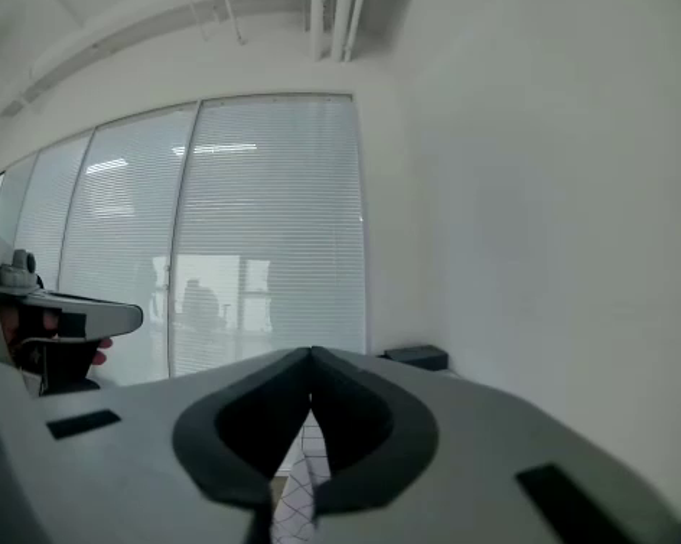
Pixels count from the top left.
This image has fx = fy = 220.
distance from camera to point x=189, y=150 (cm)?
Point x=189, y=150 sits about 101.6 cm away.
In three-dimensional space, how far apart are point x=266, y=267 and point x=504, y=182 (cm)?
About 105.8 cm apart.
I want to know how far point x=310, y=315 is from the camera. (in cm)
Maybe 108.9 cm.
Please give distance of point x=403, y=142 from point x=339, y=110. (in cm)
Straight line: 45.4 cm.
